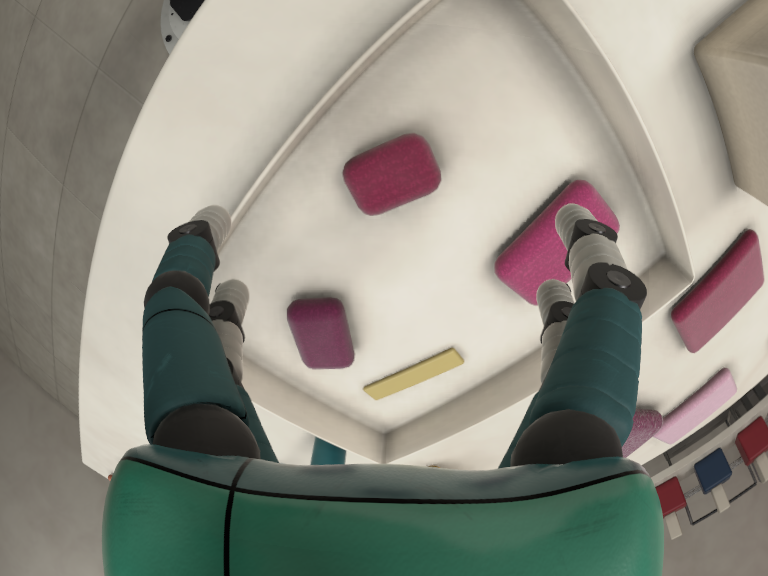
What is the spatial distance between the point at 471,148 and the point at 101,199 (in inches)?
60.93

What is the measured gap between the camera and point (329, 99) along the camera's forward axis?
181mm

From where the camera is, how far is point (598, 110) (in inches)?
8.34

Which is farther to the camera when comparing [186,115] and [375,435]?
[375,435]

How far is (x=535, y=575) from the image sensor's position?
2.2cm

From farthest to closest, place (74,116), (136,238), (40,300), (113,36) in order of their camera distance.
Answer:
(40,300), (74,116), (113,36), (136,238)

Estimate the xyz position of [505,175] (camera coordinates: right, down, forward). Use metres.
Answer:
(0.100, -0.092, 0.255)

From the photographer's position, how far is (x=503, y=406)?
353mm

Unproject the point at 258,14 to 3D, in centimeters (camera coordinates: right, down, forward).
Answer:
(-9.5, -20.7, 18.4)

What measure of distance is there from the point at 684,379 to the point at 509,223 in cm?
51.5

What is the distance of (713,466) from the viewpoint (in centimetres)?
113.9

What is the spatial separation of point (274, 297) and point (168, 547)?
32.6 centimetres

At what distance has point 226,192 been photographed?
0.273 meters

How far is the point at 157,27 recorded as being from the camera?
0.699m

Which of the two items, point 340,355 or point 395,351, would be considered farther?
point 395,351

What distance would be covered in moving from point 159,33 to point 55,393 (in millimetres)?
3642

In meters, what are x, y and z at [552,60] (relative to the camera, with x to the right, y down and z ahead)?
(0.129, -0.174, 0.195)

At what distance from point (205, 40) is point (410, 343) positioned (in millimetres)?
357

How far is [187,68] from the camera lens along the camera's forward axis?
0.673 feet

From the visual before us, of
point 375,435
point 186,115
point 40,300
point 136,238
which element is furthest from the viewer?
point 40,300

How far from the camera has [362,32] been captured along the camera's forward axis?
0.645 ft

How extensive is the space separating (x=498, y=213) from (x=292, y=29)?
0.225 meters
